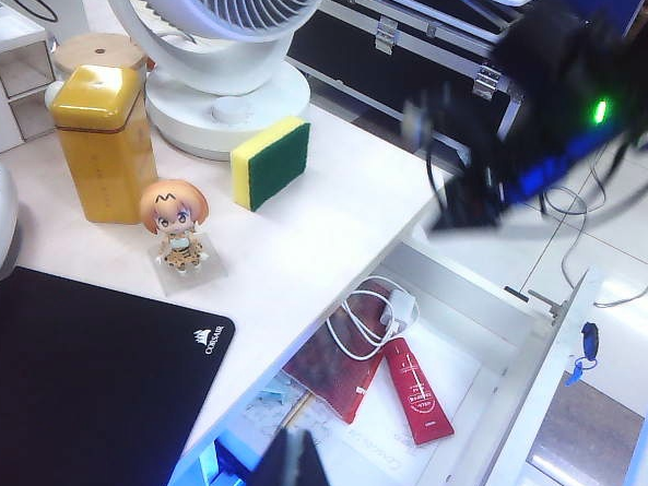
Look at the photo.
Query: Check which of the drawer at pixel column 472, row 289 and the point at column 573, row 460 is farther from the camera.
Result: point at column 573, row 460
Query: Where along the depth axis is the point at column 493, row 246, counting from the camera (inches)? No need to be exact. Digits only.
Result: 63
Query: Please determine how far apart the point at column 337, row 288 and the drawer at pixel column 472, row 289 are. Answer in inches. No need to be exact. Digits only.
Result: 9
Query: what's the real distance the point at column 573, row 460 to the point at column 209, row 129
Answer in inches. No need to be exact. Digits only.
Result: 44
